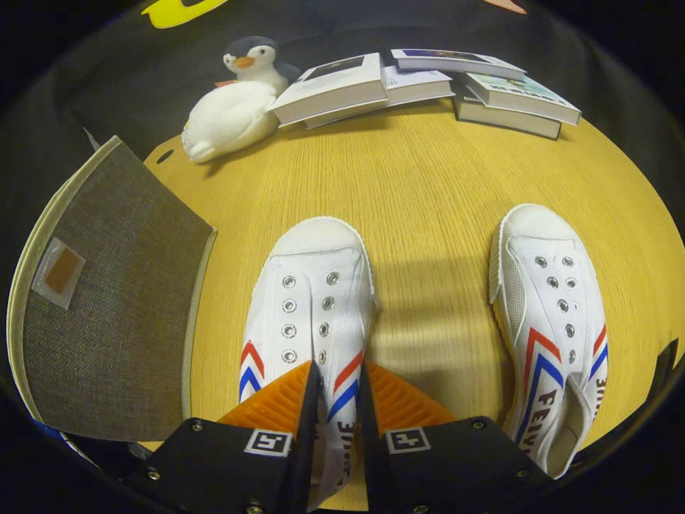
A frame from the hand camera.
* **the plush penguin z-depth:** 11.6in
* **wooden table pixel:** (432,186)
